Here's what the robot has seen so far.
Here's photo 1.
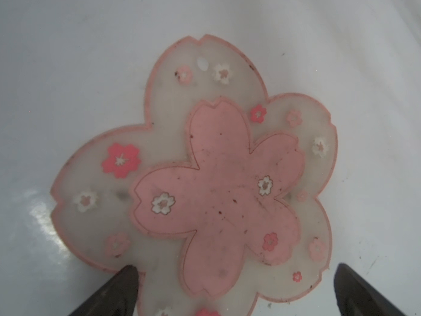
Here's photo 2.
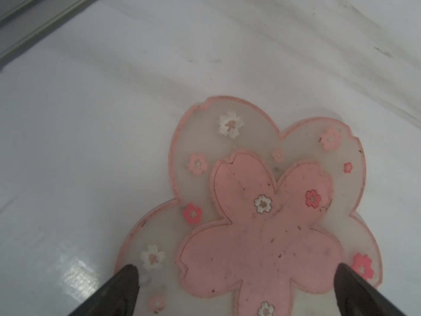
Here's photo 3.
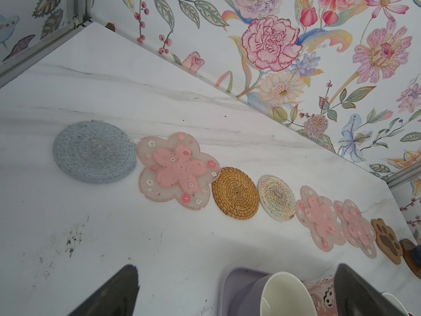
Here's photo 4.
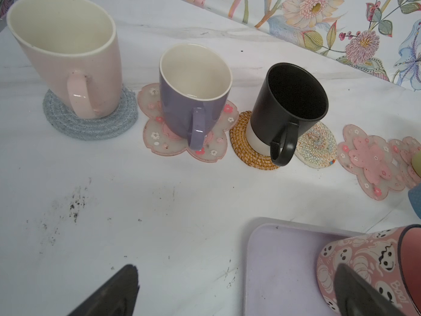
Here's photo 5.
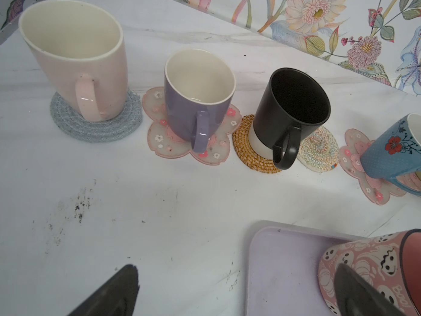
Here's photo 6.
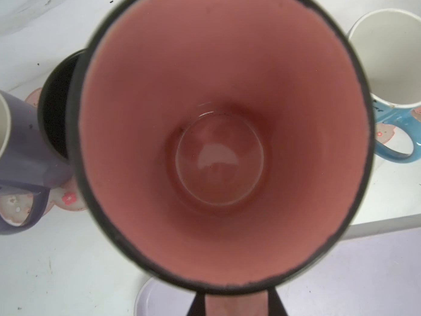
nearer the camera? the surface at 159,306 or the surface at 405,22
surface at 405,22
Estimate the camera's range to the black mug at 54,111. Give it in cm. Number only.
16.8
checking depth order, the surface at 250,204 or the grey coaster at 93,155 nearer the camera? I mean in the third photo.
grey coaster at 93,155
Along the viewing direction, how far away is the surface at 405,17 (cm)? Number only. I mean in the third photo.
43.9
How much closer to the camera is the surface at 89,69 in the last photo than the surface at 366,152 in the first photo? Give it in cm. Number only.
8.0
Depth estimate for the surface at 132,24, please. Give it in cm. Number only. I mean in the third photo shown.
55.1
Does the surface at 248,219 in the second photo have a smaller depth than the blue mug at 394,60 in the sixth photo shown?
yep
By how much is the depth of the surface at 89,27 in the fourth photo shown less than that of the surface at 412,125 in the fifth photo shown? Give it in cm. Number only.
6.3
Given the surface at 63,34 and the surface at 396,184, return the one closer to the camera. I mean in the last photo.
surface at 396,184
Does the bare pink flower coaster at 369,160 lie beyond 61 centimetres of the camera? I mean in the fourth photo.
nope
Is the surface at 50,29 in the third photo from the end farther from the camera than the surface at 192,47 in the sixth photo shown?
yep
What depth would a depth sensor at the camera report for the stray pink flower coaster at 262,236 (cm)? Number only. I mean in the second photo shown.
11.4
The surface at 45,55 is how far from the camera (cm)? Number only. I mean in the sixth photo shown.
30.2
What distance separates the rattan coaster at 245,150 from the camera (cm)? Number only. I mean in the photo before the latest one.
31.8
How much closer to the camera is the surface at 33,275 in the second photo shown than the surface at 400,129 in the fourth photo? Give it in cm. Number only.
34.0
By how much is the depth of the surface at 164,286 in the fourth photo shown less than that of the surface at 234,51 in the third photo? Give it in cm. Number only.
33.7
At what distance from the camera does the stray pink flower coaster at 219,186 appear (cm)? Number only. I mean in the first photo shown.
11.2
